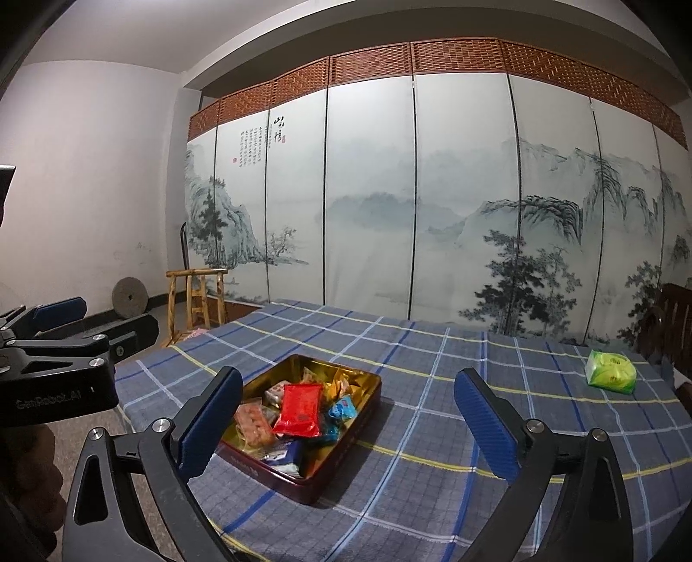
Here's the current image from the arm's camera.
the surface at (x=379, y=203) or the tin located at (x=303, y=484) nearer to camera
the tin located at (x=303, y=484)
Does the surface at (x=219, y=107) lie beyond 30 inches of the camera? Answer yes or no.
yes
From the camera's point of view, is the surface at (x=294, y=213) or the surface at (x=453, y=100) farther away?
the surface at (x=294, y=213)
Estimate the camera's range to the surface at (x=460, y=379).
4.3 inches
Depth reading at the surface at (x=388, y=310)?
53.7 inches
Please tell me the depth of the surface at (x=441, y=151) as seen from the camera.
41.4 inches
